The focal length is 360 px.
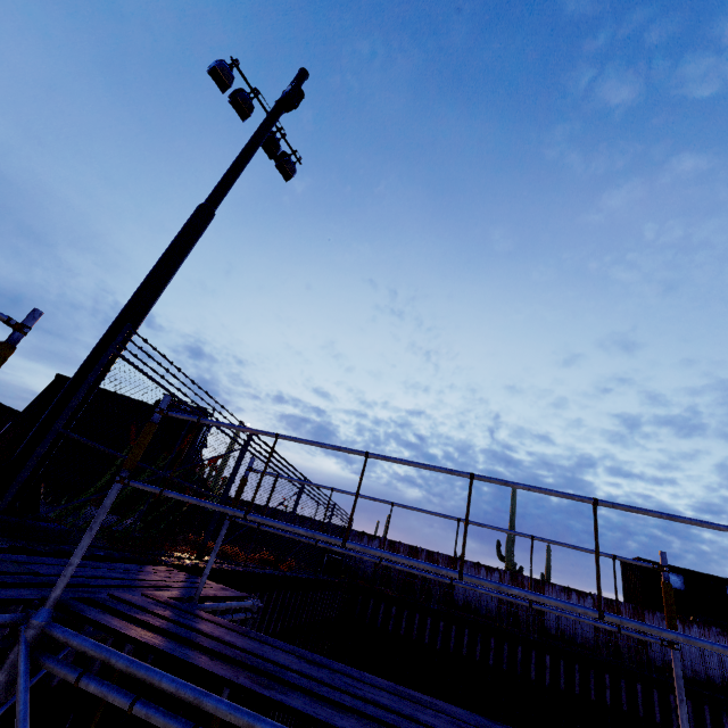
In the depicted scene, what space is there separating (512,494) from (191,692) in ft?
106

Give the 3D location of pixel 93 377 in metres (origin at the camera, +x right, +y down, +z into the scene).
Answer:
(-3.39, 0.16, 4.56)

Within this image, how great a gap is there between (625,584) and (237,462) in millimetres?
26083

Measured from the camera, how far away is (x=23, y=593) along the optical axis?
7.29ft

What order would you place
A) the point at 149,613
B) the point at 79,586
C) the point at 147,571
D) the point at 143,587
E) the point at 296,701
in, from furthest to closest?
the point at 147,571 > the point at 143,587 > the point at 79,586 > the point at 149,613 > the point at 296,701

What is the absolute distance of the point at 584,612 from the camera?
5.44 ft

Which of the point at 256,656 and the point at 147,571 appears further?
the point at 147,571

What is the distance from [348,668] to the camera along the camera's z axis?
9.18 ft

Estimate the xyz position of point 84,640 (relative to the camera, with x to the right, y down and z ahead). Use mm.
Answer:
(-1495, 1482, 1948)

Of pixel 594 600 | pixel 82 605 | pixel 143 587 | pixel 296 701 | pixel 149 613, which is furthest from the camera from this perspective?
pixel 594 600

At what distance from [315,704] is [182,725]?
0.63m

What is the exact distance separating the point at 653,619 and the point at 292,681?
68.9 ft

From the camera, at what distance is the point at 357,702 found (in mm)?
2096

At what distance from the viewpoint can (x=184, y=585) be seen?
4121 millimetres

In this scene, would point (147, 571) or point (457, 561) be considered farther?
point (457, 561)

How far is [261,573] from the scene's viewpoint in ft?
26.9

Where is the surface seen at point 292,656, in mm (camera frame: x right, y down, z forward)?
(-504, 2076, 2580)

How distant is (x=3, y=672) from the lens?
1894 mm

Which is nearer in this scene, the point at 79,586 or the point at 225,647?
the point at 225,647

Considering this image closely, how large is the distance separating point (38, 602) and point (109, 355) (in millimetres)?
3324

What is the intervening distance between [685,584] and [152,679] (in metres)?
28.2

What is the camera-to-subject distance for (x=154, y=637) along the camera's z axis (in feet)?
6.97

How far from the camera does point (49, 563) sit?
3193 mm
